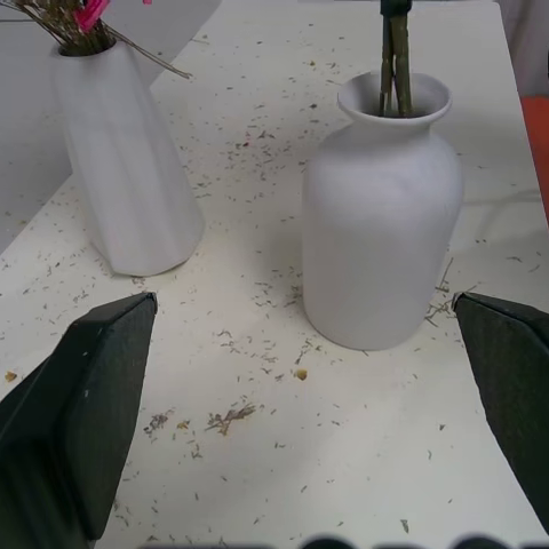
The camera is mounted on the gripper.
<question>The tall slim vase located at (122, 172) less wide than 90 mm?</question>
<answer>Yes</answer>
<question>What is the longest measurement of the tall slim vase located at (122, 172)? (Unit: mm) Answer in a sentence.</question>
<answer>I'd guess 126 mm.</answer>
